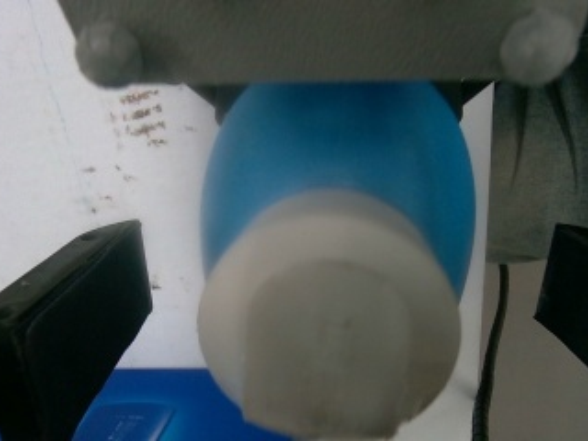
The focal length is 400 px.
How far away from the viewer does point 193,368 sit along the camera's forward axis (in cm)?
34.9

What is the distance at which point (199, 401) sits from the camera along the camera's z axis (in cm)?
31.1

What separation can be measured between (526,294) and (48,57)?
3.610ft

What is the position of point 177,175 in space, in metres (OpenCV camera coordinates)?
(-0.086, -0.033, 0.296)

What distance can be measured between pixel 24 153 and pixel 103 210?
0.233ft

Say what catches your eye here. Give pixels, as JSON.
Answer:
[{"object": "white cap", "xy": [327, 346]}]

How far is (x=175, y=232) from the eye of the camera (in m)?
0.310

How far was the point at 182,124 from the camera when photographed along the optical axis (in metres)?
0.283

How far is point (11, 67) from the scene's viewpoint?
11.20 inches

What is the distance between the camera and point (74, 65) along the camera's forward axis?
279 mm

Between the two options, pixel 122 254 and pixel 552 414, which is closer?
pixel 122 254

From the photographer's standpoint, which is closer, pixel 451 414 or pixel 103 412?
pixel 103 412

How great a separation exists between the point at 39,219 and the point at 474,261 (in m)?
0.339

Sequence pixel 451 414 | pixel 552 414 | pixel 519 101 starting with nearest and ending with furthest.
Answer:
pixel 451 414
pixel 519 101
pixel 552 414

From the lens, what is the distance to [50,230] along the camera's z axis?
0.323 m

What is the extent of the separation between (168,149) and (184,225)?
5.8 cm

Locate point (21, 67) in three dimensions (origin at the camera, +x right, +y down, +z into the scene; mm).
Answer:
(-192, -108, 284)

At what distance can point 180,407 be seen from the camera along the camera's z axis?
0.308 m
